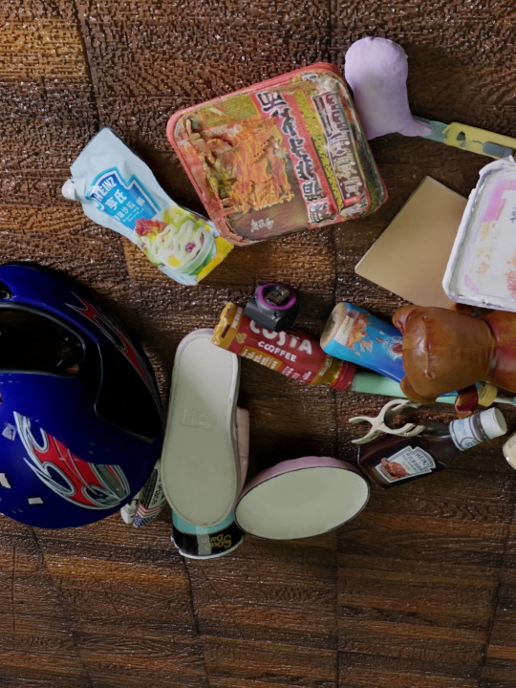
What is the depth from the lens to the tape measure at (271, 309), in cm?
101.9
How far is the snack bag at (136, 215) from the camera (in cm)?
97.4
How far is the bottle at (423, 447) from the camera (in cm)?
114.3
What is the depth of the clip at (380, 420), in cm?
112.9
